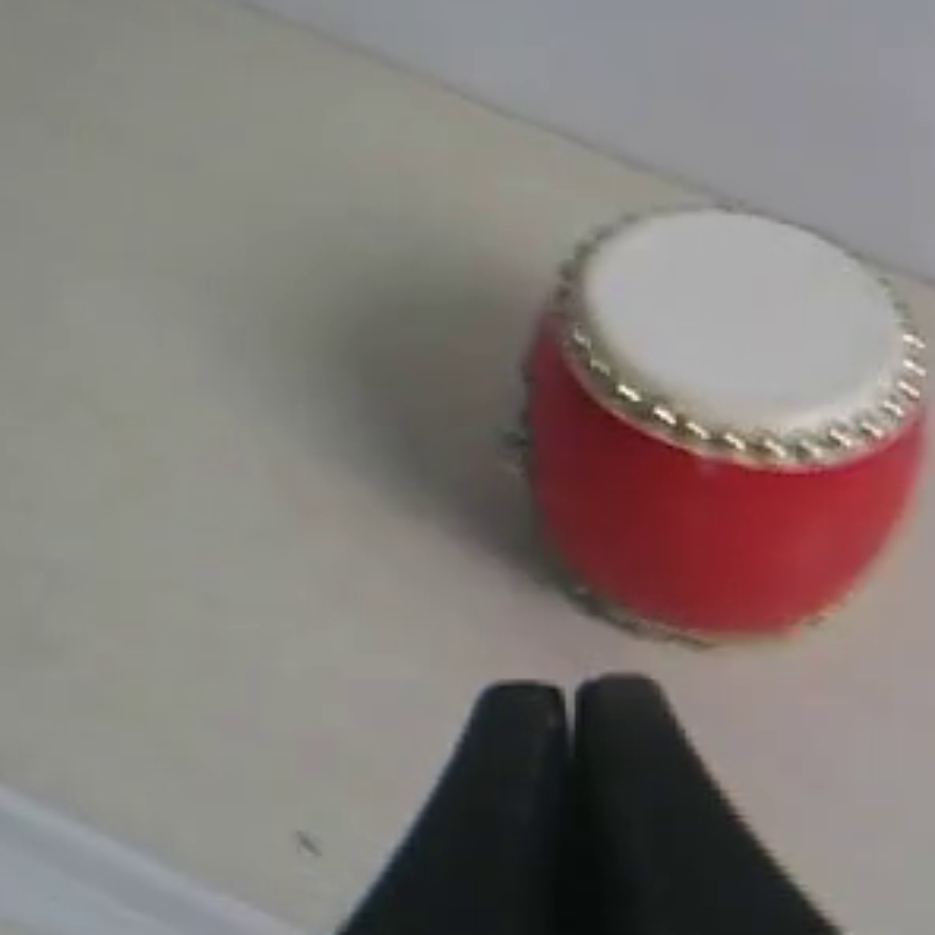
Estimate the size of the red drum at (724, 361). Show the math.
Actual span ~ 14.8 cm
Endpoints: (724, 210), (724, 639)
Apparent span = 639 - 210 = 429 px
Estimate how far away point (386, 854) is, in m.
0.466
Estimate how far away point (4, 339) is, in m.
0.606
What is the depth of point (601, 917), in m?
0.095
